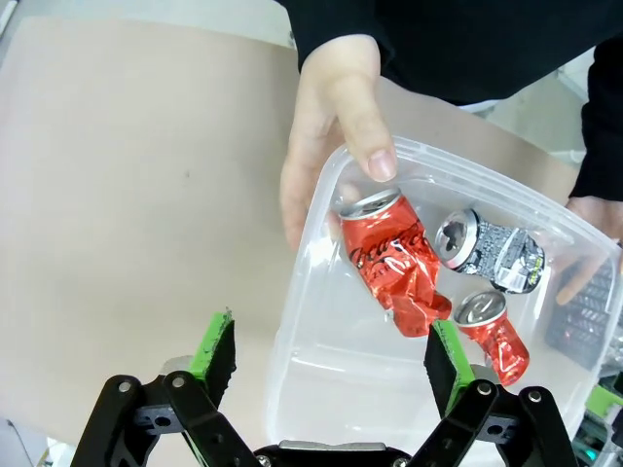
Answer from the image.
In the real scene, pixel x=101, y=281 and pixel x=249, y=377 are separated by 21.6 centimeters, point to point.
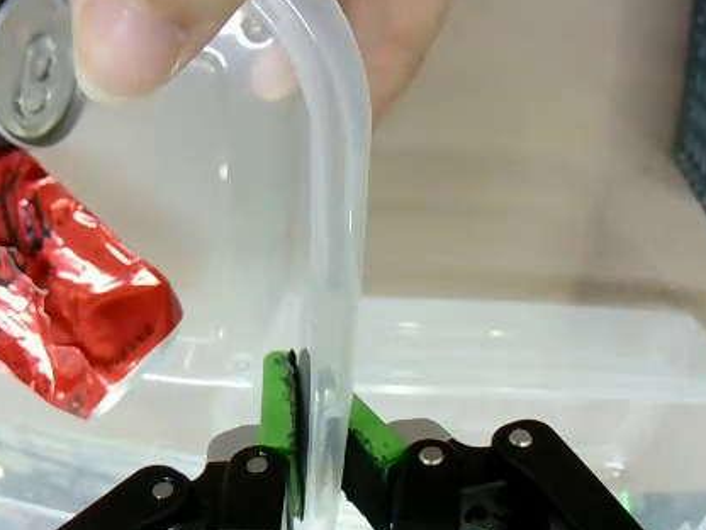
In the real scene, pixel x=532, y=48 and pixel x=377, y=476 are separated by 24.5 centimeters, point to point.
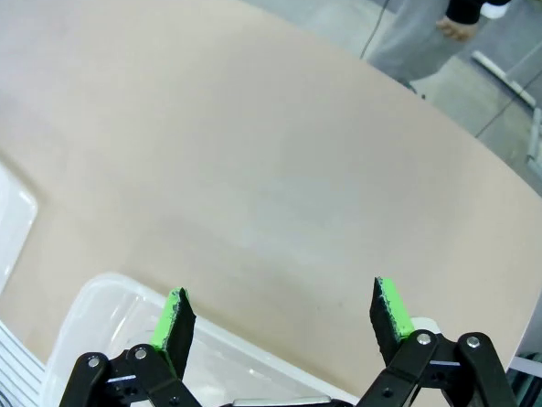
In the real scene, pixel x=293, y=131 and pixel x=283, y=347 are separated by 25.1 centimeters, point to point.
